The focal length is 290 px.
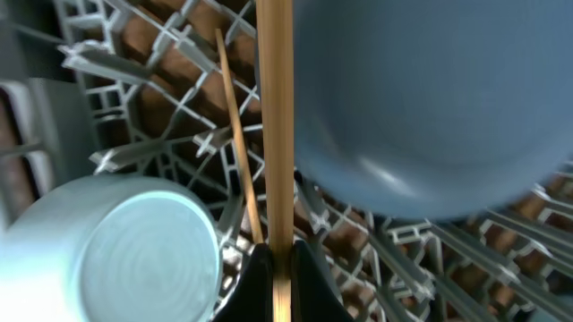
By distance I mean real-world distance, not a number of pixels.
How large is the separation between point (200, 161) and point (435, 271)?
0.223 m

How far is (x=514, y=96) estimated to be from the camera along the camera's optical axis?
140 millimetres

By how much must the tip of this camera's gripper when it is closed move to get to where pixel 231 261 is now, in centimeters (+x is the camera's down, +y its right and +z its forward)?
(5.4, -4.5, 15.7)

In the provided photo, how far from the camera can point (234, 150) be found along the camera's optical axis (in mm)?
226

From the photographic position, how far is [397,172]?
0.149 metres

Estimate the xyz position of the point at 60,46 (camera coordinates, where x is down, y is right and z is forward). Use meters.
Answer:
(-0.079, -0.156, 0.201)

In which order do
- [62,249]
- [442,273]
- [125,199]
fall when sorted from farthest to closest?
[442,273] > [125,199] > [62,249]

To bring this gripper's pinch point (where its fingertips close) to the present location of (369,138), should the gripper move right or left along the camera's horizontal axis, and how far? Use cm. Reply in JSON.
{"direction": "right", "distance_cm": 4.3}

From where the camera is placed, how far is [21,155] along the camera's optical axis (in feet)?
0.513

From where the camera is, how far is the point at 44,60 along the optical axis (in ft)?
0.611

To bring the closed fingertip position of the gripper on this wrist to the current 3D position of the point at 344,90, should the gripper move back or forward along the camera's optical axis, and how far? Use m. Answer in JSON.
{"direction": "forward", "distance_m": 0.046}

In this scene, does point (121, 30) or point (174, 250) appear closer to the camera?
point (174, 250)

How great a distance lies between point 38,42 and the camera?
184 mm

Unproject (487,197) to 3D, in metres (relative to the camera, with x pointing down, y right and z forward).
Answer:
(0.020, 0.108, 0.152)

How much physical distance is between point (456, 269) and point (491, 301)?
55mm

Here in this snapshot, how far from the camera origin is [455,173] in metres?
0.147

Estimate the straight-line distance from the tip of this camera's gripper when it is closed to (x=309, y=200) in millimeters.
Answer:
88

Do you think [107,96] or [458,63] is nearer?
[458,63]

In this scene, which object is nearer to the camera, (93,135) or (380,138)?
(380,138)

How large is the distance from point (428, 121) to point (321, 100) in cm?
5.3

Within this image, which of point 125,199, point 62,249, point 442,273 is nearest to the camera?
point 62,249

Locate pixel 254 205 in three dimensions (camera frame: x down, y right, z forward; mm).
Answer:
(37, -23, 233)

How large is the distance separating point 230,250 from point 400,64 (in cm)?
19.5

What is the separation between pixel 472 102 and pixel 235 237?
17.2 centimetres

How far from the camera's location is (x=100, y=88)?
0.705 ft

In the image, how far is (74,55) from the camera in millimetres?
141

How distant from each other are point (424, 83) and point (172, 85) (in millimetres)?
180
